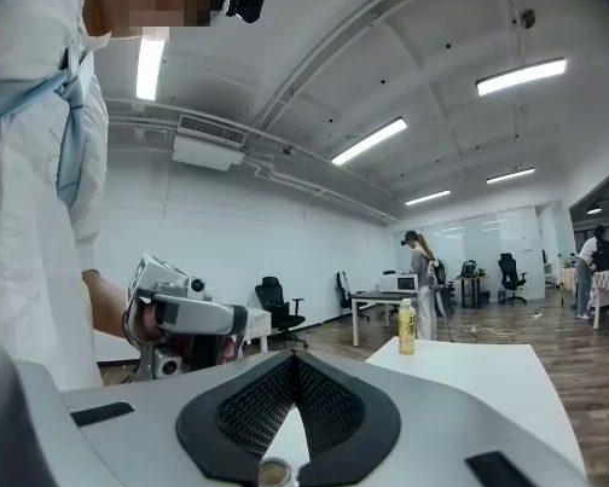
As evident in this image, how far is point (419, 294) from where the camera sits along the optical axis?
2.072 meters

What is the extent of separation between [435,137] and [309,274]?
361.4cm

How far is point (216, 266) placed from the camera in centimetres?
235.7

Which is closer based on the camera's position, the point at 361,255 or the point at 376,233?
the point at 361,255

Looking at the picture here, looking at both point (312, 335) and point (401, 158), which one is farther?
point (401, 158)

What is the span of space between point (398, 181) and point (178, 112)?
4.900 meters

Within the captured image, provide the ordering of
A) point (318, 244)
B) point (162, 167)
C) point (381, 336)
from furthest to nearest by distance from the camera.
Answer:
point (318, 244), point (381, 336), point (162, 167)

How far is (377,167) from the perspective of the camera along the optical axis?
406.2 centimetres

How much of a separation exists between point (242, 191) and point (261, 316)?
205.3 centimetres

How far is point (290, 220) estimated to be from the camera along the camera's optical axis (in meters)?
3.317

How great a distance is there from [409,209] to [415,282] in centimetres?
390.2

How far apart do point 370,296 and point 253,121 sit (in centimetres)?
288.1

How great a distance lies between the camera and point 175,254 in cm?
203.5

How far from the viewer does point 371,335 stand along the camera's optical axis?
262.0 centimetres

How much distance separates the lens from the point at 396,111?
2392mm

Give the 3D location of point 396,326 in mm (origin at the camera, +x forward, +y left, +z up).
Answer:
(2825, -1642, -1433)

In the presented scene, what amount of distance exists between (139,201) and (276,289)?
2.312 metres

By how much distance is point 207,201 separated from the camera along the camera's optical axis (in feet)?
7.946

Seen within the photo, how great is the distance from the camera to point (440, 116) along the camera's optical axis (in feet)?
7.660

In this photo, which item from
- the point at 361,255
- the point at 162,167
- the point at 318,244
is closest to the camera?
the point at 162,167

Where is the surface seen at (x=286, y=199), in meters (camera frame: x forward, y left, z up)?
(3.347, 0.321, 0.812)

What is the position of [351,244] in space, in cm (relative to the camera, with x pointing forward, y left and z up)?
(431.9, -111.7, -2.2)

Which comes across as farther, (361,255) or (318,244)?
(361,255)
